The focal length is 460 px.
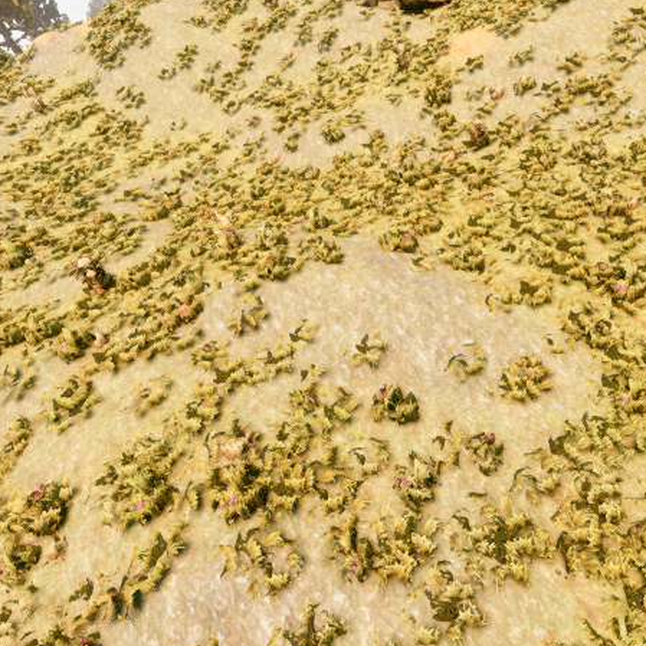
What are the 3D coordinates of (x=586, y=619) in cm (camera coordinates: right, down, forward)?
(290, 324, 488)

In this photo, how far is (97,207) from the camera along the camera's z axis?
42.7 ft

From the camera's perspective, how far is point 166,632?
5.17 m

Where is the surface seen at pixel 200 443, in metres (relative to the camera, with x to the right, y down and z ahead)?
(-1.66, 1.66, 6.55)

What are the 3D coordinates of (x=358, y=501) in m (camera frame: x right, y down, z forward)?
(0.48, 2.23, 5.79)

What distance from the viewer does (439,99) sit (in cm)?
1241

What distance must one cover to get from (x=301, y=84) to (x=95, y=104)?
7.10 m

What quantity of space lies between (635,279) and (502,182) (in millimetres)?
3798

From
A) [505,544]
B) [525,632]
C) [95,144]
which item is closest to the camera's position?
[525,632]

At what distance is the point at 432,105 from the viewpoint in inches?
502

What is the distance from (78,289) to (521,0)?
14493mm

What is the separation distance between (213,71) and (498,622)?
16.9m

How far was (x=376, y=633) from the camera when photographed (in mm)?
4954

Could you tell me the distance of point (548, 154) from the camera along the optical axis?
1039cm

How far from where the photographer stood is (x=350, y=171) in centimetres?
1165

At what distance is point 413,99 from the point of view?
1312 centimetres

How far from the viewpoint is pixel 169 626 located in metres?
5.19

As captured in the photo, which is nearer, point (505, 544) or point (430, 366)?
point (505, 544)

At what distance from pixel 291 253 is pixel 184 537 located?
5.03 metres

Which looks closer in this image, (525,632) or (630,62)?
(525,632)

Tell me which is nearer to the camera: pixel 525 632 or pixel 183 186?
pixel 525 632

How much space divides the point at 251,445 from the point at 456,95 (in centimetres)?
1123

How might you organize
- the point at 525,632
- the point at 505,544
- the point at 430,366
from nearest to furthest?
1. the point at 525,632
2. the point at 505,544
3. the point at 430,366
